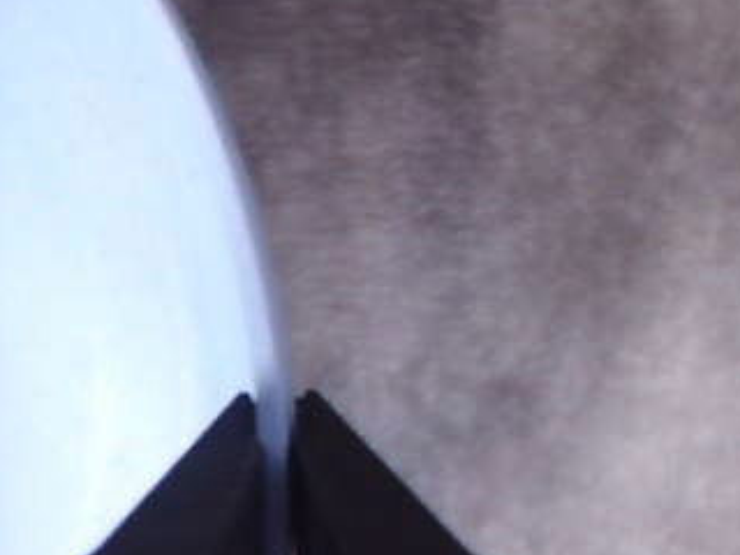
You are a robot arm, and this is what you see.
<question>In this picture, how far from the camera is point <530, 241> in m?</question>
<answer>0.17m</answer>
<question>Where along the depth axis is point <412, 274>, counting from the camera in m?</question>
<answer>0.18m</answer>
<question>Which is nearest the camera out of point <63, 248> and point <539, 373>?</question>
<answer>point <63, 248></answer>
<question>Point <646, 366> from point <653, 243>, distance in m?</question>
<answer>0.02m</answer>
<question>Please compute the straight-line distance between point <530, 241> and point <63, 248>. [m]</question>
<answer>0.08m</answer>
